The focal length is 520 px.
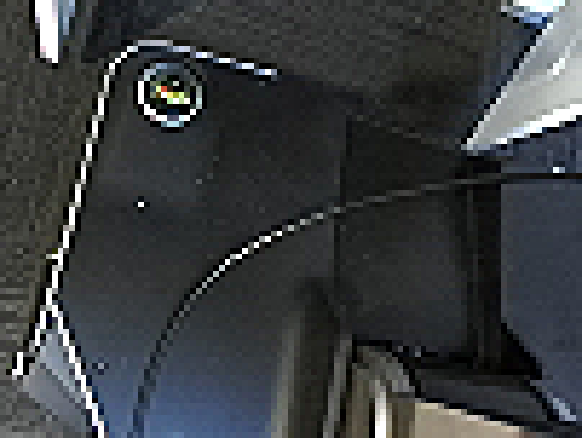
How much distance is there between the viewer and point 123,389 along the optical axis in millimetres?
372

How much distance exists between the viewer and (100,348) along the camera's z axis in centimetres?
37.4

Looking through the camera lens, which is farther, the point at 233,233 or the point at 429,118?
the point at 429,118

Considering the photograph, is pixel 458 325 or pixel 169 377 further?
pixel 458 325

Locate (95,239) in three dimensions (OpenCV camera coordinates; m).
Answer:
(-0.154, 0.016, 0.396)

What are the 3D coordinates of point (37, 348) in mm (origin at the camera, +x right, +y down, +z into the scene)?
(-191, 98, 371)

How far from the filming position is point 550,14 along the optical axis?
102.1cm

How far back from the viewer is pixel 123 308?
0.389 meters

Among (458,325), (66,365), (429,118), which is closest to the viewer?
(66,365)

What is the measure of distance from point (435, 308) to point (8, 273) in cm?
52.6

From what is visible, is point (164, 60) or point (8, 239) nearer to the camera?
point (164, 60)

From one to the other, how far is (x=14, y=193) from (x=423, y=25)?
721mm

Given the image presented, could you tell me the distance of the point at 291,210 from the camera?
1.565 feet

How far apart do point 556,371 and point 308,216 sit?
30.8 cm

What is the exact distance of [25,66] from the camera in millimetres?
682

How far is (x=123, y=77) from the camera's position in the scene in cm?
44.6

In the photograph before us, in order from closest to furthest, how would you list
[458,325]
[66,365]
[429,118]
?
[66,365], [458,325], [429,118]

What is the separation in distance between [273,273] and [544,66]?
1.988 feet

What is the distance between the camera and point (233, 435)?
39.2 cm

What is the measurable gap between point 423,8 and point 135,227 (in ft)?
2.428

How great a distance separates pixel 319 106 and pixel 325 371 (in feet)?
0.850

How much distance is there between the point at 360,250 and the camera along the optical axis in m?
0.529

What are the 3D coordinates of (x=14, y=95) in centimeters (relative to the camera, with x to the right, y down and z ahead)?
(-36.9, -16.6, 67.2)
